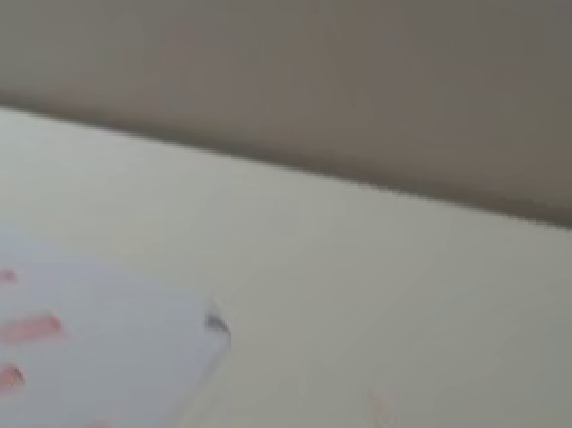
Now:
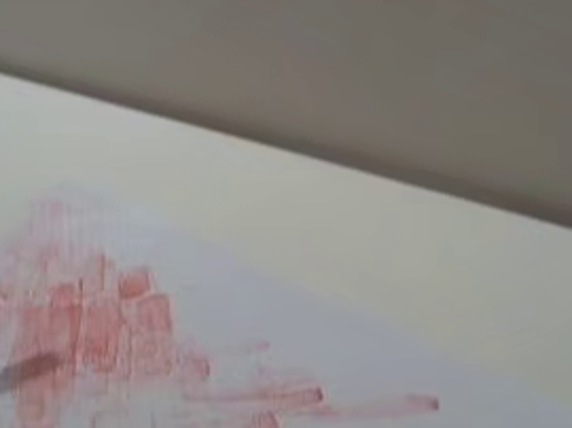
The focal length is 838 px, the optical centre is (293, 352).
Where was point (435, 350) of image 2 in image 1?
[19, 237]
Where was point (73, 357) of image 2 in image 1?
out of view
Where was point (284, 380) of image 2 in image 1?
out of view
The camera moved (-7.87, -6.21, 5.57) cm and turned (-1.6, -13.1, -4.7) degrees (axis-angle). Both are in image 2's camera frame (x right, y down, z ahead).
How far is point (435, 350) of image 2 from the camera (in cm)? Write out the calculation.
Same point in image 1: (19, 237)
Lens distortion: small
With the camera's turn undone = (19, 237) rotated by (1.6, 13.1, 4.7) degrees = (229, 205)
Parallax in x = 229 - 435 = -206 px
Pixels from centre = 229 - 293 = -64 px
Depth = (focal length × move right - pixels from centre × move ahead) / parallax = (838 × (-7.87) - (-64) × 5.57) / (-206) = (-6595.06 - (-356.48)) / (-206) = -6238.58 / (-206) = 30.3 cm
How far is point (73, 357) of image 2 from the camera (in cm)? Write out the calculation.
Same point in image 1: out of view, so can't triangulate
Depth by eye ≈ 30.8 cm
